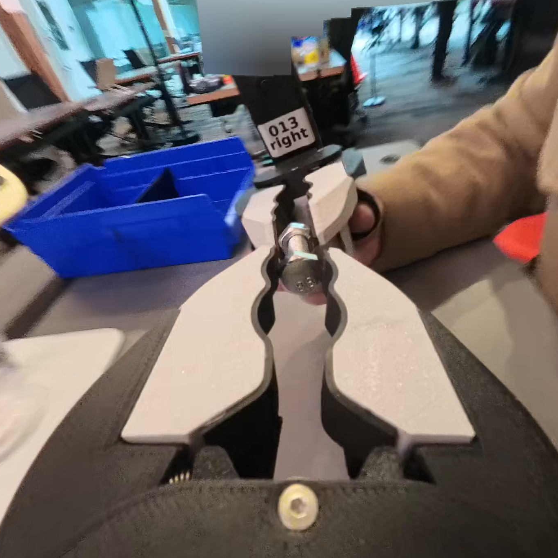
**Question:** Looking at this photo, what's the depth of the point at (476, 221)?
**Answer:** ~353 millimeters

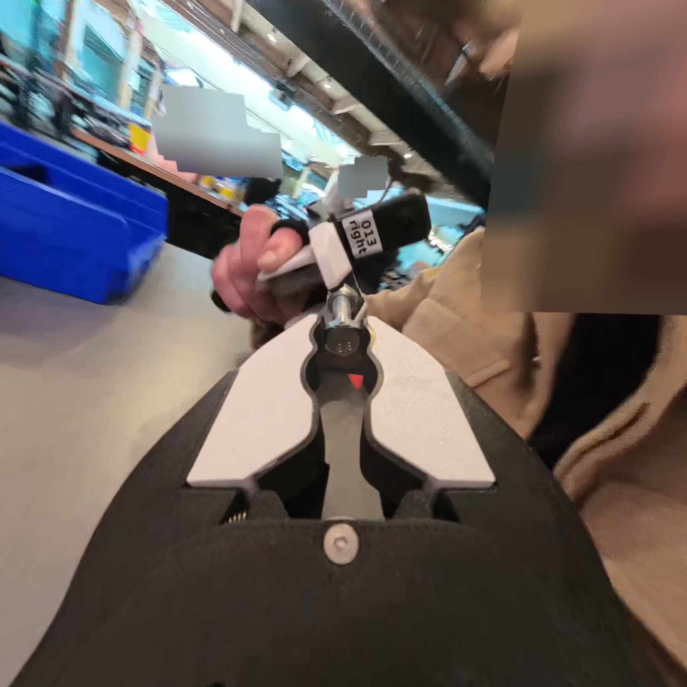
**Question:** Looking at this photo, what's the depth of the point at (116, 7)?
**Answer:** ~4606 millimeters

